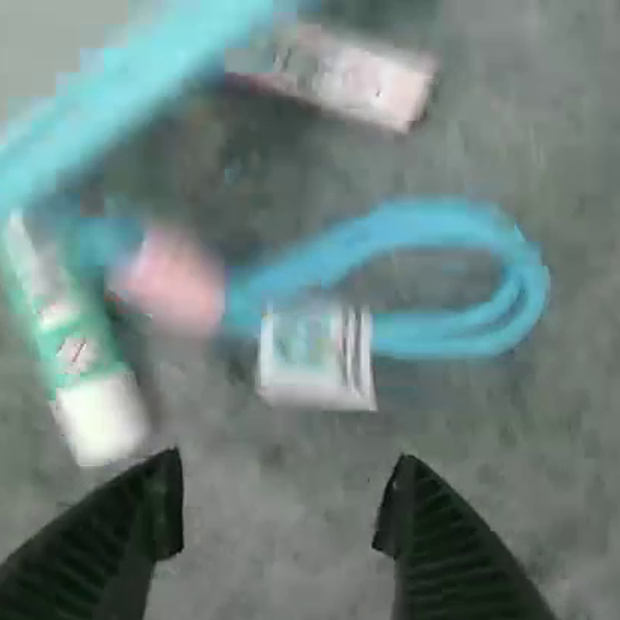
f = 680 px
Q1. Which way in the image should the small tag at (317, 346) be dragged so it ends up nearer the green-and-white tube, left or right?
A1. left

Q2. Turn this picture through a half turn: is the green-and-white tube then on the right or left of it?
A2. right

